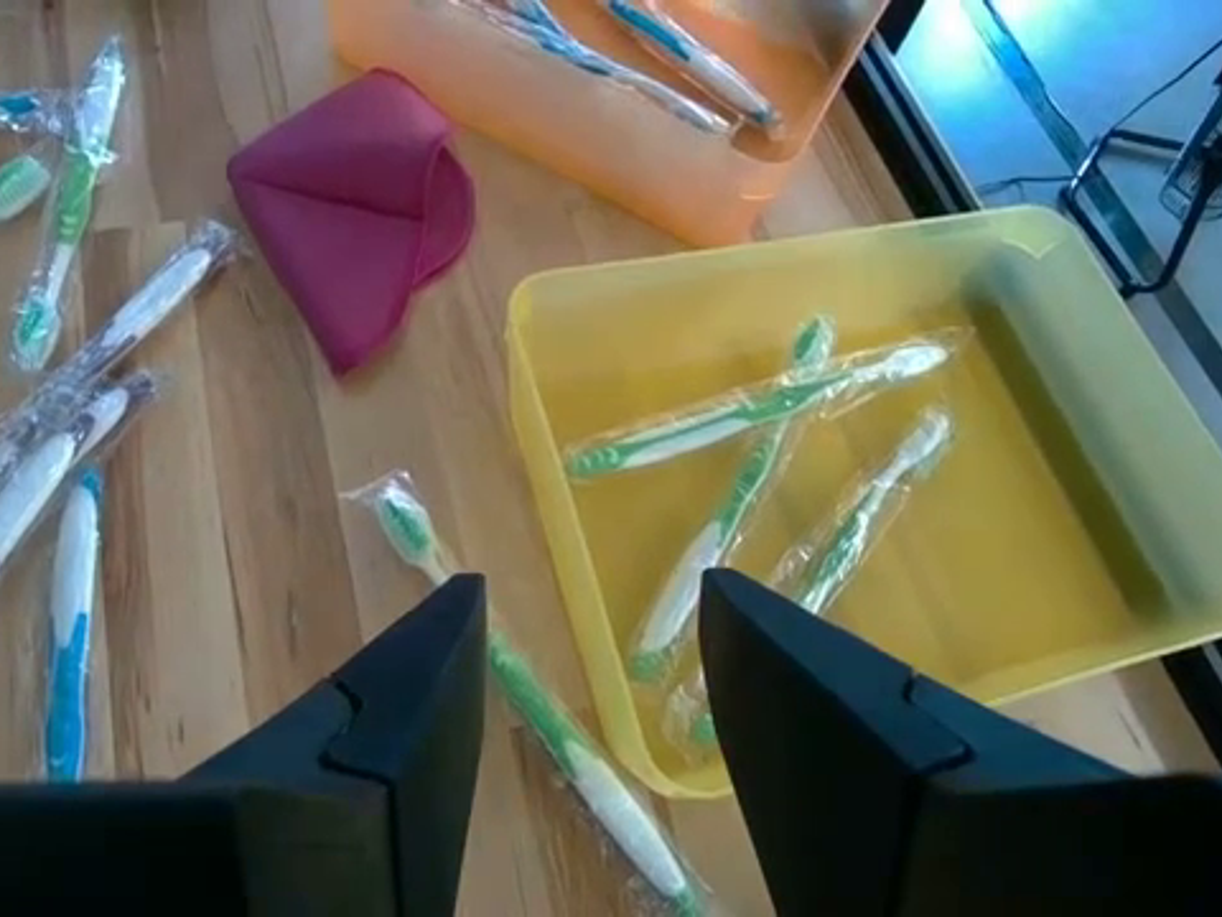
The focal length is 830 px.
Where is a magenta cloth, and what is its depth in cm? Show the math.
Location: (350, 182)
Opposite edges: (276, 271), (456, 161)
Size in pixels = √((456 − 276)² + (271 − 161)²) = 211 px
Actual size ≈ 9.6 cm
Distance from the camera = focal length × actual size ÷ size in pixels = 830 × 9.6 ÷ 211 = 37.8 cm
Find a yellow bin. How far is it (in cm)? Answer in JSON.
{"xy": [1080, 551], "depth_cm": 35.5}
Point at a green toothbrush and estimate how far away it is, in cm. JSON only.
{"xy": [632, 829], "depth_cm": 27.7}
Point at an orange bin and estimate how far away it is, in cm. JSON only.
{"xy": [691, 179], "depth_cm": 37.2}
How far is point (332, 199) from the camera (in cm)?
36.8
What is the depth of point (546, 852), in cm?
28.0
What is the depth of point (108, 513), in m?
0.308
